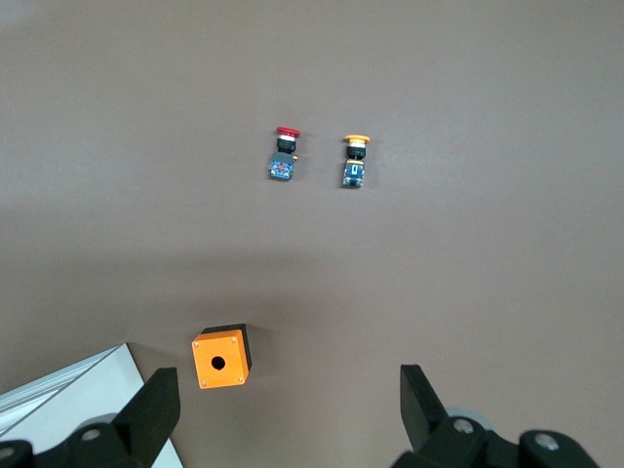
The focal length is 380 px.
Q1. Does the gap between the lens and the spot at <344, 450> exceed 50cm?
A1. Yes.

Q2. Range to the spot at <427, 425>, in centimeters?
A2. About 11.5cm.

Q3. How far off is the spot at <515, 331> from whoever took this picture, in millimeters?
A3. About 625mm.

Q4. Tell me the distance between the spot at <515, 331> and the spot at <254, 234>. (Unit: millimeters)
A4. About 462mm.

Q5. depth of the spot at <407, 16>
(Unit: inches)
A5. About 22.7in.

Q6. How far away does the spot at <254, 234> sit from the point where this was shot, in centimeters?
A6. About 62.0cm.

